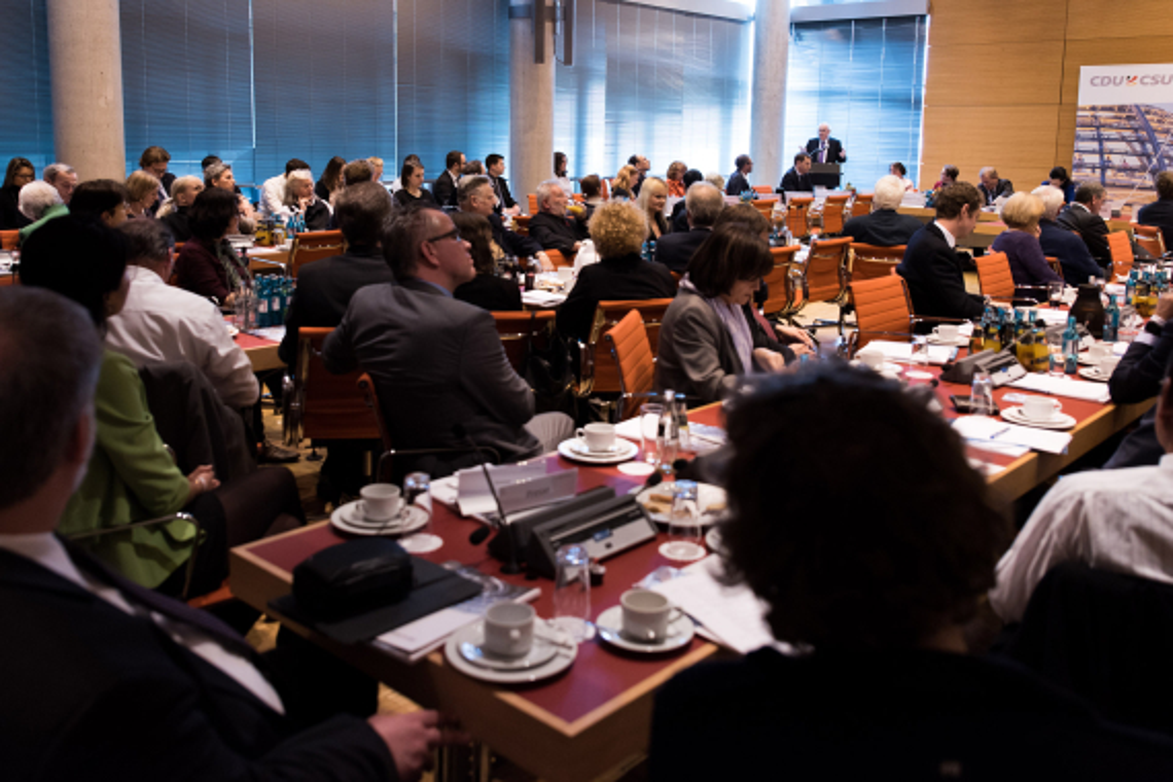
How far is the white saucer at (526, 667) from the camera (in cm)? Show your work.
Opposite edges: (444, 645), (570, 666)
Physical size ≈ 20.2 cm
Size in pixels = sqrt((570 - 444)^2 + (666 - 645)^2) = 128 px
Focal length ≈ 1000 px
Distance from the camera = focal length * physical size / size in pixels = 1000 * 20.2 / 128 = 157.8 cm
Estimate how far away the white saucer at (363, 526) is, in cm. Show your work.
Opposite edges: (329, 518), (429, 516)
Physical size ≈ 21.6 cm
Size in pixels = sqrt((429 - 329)^2 + (518 - 516)^2) = 100 px
Distance from the camera = focal length * physical size / size in pixels = 1000 * 21.6 / 100 = 216.0 cm
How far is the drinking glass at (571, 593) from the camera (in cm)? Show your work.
Opposite edges: (571, 544), (578, 641)
Physical size ≈ 17.3 cm
Size in pixels = sqrt((578 - 571)^2 + (641 - 544)^2) = 97 px
Distance from the camera = focal length * physical size / size in pixels = 1000 * 17.3 / 97 = 178.4 cm
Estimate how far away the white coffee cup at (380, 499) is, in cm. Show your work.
Opposite edges: (360, 502), (401, 502)
Physical size ≈ 8.8 cm
Size in pixels = 401 - 360 = 41 px
Distance from the camera = focal length * physical size / size in pixels = 1000 * 8.8 / 41 = 214.6 cm
